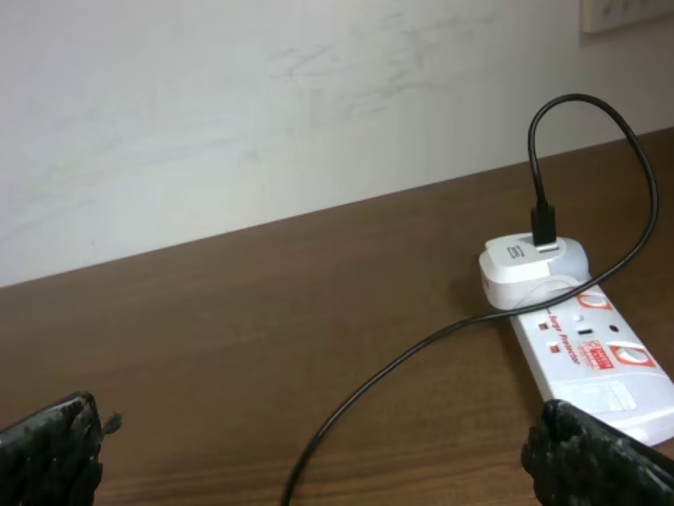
Could you estimate how far the adapter at pixel column 530, row 267 is from the camera?
Answer: 0.316 metres.
I want to know how far point column 327, row 249 is from the camera.
Answer: 0.528 metres.
Need to know if the strip at pixel column 600, row 357 is further from the camera than point column 89, row 436. True or false?
Answer: True.
From where this photo was taken, how far away is point column 287, row 28?
Answer: 0.519 metres.
quick q: point column 441, row 287 farther from cam than point column 82, row 115? True or false?
Answer: False.
what depth is point column 222, row 245 at
Answer: 0.606 metres.
please estimate depth for point column 421, row 38
Answer: 0.529 metres.
Kindly provide the distance between point column 82, row 115 and point column 327, row 249.
Answer: 0.353 metres.
